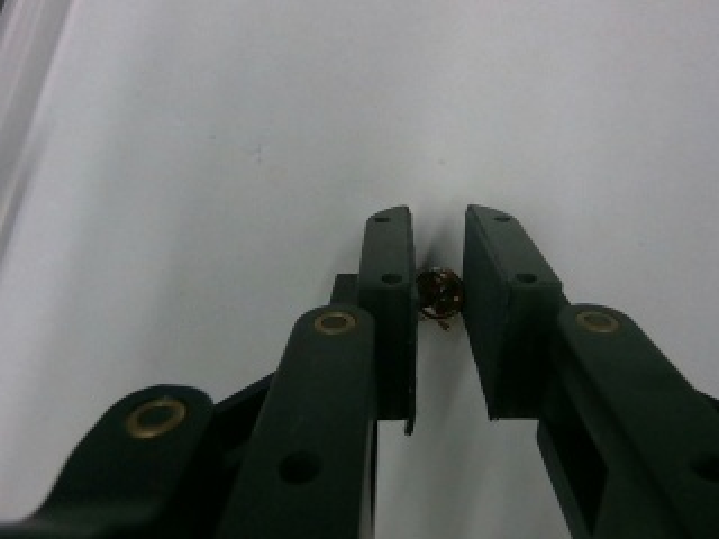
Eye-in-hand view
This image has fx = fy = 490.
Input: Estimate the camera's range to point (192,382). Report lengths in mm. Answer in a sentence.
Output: It's about 117 mm away.
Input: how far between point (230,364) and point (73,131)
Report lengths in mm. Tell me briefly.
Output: 67 mm
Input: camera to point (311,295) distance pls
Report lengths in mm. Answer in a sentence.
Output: Point (311,295) sits about 115 mm away.
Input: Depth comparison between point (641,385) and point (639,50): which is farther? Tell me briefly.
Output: Probably point (639,50).
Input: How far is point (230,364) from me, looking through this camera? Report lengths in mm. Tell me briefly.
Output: Around 116 mm.
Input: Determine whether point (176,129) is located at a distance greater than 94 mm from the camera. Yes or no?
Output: Yes
